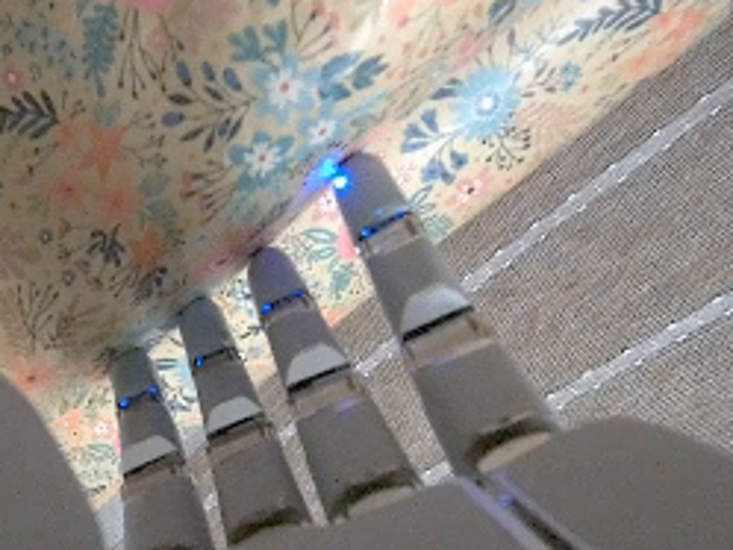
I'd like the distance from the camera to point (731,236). About 21.4 inches.
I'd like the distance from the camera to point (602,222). About 22.6 inches.
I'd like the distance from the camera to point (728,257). About 21.5 inches.
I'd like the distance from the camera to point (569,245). About 22.9 inches.
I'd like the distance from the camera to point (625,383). About 22.5 inches.
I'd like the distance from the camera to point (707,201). About 21.6 inches.
